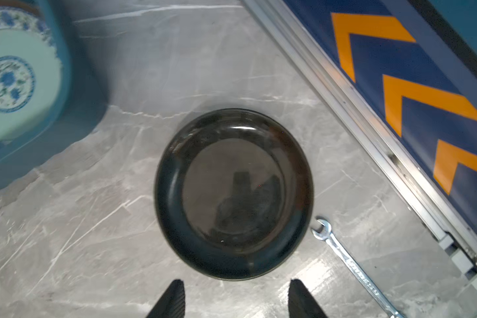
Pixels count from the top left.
- can u tell if the wrench near (x=361, y=277) is left or right of gripper
- Going by the photo, right.
- In the direction the gripper is pointing, how far off is the black plate near (x=233, y=194)? A rough figure will do.
- Something like 123 millimetres.
